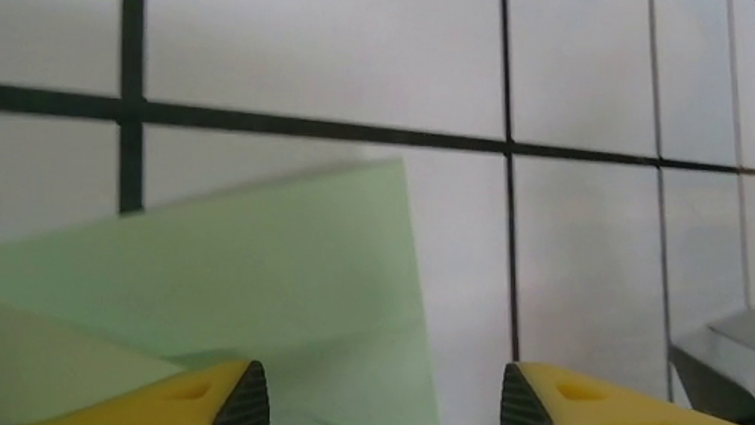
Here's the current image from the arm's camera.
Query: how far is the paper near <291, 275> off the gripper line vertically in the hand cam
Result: 0.007 metres up.
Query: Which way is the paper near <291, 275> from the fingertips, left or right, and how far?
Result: 0.017 metres to the left.
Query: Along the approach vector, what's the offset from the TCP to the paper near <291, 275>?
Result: 0.020 metres.
